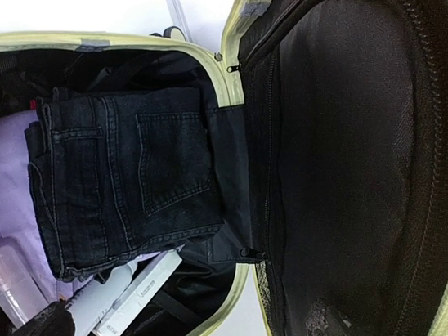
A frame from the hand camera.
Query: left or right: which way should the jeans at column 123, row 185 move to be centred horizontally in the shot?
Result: right
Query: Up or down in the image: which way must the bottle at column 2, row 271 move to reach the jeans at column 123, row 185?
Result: up
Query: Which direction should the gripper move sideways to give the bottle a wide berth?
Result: right
